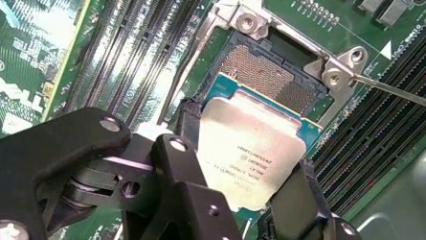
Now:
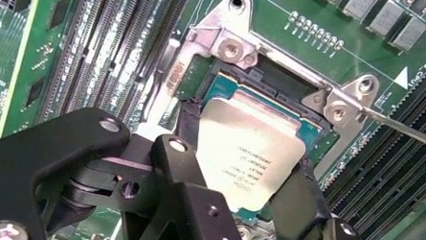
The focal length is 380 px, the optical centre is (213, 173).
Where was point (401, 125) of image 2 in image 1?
[388, 86]
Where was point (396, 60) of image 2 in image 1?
[382, 34]
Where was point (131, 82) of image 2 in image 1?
[161, 49]
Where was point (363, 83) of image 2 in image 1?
[354, 53]
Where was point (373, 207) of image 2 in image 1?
[361, 164]
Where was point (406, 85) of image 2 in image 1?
[390, 56]
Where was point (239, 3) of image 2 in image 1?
out of view
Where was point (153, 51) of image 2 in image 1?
[181, 22]
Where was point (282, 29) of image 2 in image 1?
[289, 6]
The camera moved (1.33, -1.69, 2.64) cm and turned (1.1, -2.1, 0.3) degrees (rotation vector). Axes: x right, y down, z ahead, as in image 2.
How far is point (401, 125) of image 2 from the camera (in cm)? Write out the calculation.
In image 1: (388, 86)
Lens distortion: small
With the camera's turn undone = (388, 86) rotated by (-1.1, 2.1, -0.3) degrees = (404, 91)
Parallax in y = 91 - 125 = -34 px
Pixels from centre = 91 - 173 = -82 px
Depth = (focal length · move down - pixels from centre · move ahead) / parallax = (380 · (-1.69) - (-82) · 2.64) / (-34) = (-642.2 - (-216.48)) / (-34) = -425.72 / (-34) = 12.5 cm
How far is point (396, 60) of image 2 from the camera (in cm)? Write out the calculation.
In image 1: (382, 34)
Lens distortion: small
With the camera's turn undone = (382, 34) rotated by (-1.1, 2.1, -0.3) degrees = (397, 39)
Parallax in y = 39 - 60 = -21 px
Pixels from centre = 39 - 173 = -134 px
Depth = (focal length · move down - pixels from centre · move ahead) / parallax = (380 · (-1.69) - (-134) · 2.64) / (-21) = (-642.2 - (-353.76)) / (-21) = -288.44 / (-21) = 13.7 cm
